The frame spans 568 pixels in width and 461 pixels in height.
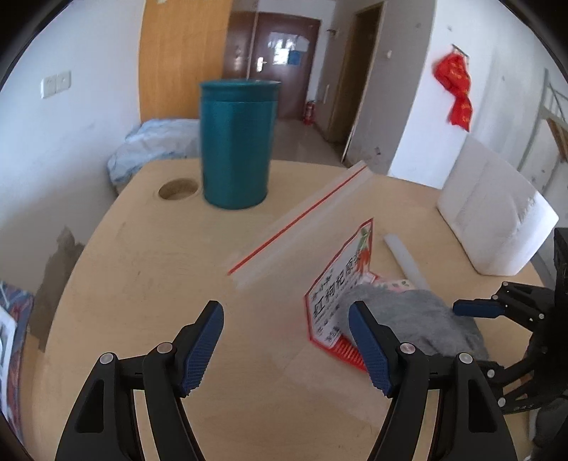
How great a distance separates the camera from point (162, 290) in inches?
6.36

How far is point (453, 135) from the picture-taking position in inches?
47.66

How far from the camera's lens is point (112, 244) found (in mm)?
183

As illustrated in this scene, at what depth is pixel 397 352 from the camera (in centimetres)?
6.9

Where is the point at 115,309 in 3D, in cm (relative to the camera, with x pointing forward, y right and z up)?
(13.9, -14.4, -5.3)

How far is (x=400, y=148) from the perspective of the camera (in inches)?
52.52

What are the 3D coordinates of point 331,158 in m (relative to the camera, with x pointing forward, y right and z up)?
(2.321, 0.525, 1.016)

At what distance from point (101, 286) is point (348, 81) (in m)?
2.962

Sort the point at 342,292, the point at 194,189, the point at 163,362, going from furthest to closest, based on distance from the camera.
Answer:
1. the point at 194,189
2. the point at 342,292
3. the point at 163,362

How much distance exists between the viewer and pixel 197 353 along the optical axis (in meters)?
0.075

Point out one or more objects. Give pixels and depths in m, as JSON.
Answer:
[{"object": "label", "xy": [340, 283], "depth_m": 0.161}, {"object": "sock", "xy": [408, 319], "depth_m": 0.145}, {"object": "teal canister", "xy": [238, 141], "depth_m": 0.194}]

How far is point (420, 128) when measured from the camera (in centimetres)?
119.5

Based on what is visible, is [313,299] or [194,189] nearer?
[313,299]

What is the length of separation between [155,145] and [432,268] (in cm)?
122.9

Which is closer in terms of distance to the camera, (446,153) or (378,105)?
(446,153)

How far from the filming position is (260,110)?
0.586 ft

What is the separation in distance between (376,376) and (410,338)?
9.3 cm

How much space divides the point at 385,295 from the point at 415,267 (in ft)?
0.273
